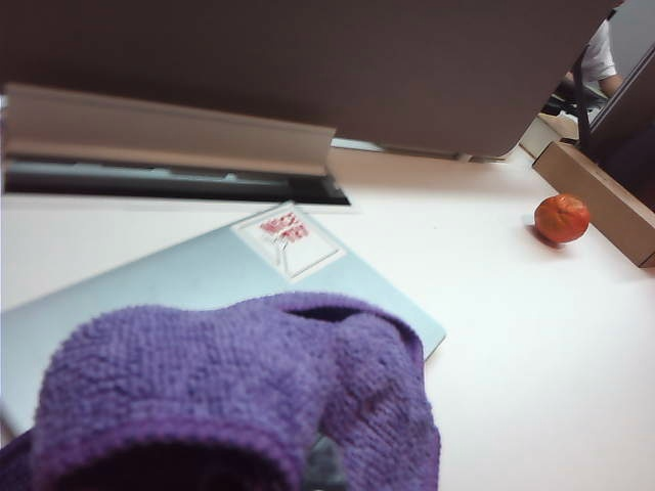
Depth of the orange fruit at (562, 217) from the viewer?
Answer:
About 70.7 centimetres.
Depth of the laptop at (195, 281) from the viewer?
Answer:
About 39.1 centimetres.
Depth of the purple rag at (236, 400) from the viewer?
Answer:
About 9.0 centimetres.
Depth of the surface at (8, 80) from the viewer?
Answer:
About 45.9 centimetres.
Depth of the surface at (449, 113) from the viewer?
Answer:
About 73.3 centimetres.
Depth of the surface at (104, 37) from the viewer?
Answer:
About 46.4 centimetres.
